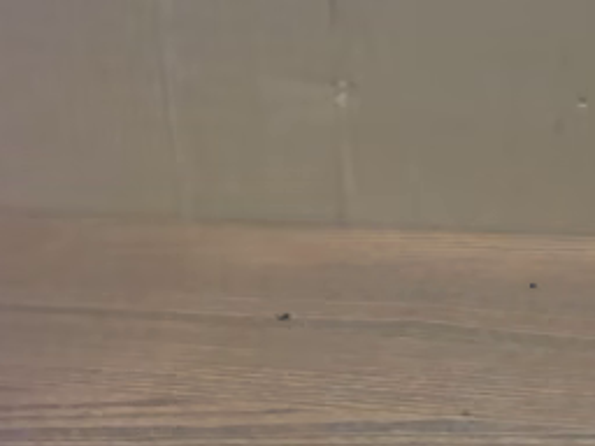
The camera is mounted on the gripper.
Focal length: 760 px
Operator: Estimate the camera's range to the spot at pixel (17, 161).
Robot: approximately 74.7 cm
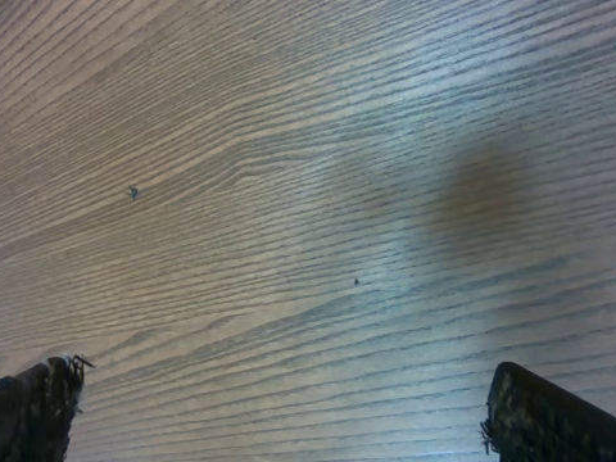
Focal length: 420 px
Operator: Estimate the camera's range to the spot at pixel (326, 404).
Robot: approximately 26.1 cm
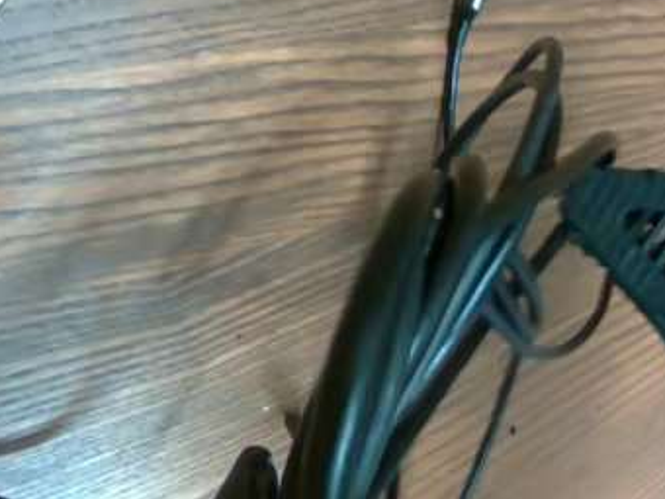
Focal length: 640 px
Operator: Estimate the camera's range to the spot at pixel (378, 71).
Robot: approximately 26.0 cm
